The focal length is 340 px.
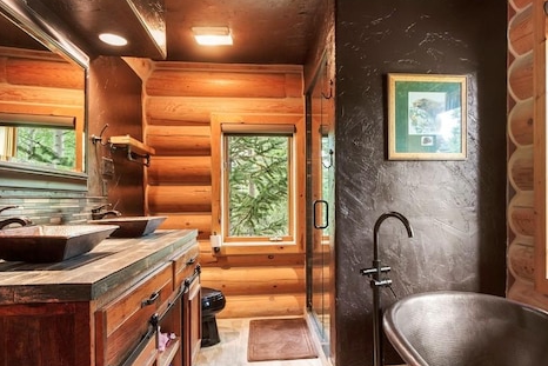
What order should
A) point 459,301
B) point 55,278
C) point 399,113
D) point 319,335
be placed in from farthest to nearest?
point 319,335 > point 399,113 > point 459,301 > point 55,278

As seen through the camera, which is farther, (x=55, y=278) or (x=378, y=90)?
(x=378, y=90)

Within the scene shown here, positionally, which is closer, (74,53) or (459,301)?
(459,301)

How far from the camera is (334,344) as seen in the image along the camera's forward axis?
1.97 meters

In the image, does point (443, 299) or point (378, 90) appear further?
point (378, 90)

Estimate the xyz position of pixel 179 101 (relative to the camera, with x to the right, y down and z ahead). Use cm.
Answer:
(-89, -76, 329)

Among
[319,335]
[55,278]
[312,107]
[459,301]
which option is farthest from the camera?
[312,107]

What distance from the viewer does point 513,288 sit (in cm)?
193

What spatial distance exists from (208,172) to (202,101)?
67cm

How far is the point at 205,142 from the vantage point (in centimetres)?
329

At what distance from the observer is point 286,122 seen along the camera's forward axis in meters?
3.24

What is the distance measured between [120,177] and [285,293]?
180cm

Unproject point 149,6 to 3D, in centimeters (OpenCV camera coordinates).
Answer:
(-74, -106, 212)

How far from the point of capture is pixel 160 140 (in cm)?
327

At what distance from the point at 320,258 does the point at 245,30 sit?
186 centimetres

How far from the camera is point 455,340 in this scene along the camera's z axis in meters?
1.59

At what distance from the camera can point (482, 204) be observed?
2001 mm

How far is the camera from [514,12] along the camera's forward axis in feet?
6.50

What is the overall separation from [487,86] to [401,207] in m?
0.93

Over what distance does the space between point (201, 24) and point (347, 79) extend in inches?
50.5

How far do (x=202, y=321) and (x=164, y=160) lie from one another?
153cm

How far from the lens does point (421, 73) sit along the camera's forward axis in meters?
2.00

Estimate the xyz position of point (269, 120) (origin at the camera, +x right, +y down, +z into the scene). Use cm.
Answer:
(-3, -59, 324)
